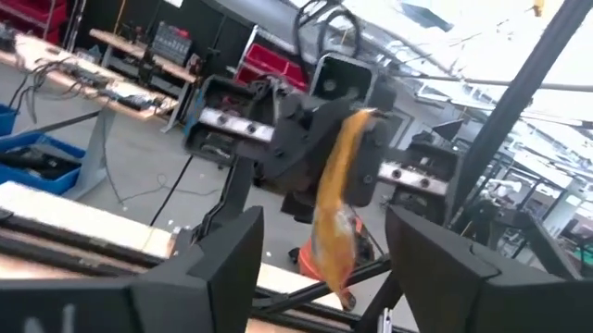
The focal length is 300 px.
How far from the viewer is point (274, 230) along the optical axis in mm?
2853

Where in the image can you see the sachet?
(335, 222)

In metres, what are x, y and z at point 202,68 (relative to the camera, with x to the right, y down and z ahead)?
(-1.351, -1.406, 4.182)

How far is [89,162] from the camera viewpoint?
1.884m

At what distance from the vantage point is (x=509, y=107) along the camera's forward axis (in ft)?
1.653

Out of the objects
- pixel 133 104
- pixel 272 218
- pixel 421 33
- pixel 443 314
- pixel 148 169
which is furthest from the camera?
pixel 421 33

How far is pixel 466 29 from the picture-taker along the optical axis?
3.680 m

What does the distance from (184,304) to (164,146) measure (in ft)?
12.447

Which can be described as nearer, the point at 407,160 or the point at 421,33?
the point at 407,160

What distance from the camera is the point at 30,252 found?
0.451 m

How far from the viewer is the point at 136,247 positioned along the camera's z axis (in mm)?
580

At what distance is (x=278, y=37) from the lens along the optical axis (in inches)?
174.64

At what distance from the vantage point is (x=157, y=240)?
0.627 metres

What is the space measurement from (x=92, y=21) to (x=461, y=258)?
15.957 feet

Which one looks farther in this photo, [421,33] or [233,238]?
[421,33]

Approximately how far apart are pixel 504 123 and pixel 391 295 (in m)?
0.382

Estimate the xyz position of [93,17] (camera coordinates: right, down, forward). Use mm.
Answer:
(-2571, -1903, 3704)

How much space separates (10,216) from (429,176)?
0.630 meters
